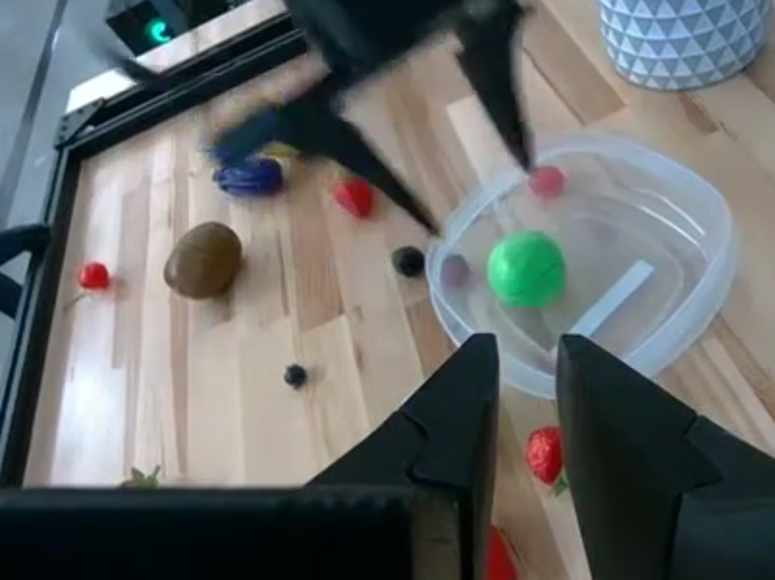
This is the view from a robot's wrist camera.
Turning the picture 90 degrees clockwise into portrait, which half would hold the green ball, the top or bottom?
Bottom.
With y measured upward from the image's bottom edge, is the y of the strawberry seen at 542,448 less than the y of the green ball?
Yes.
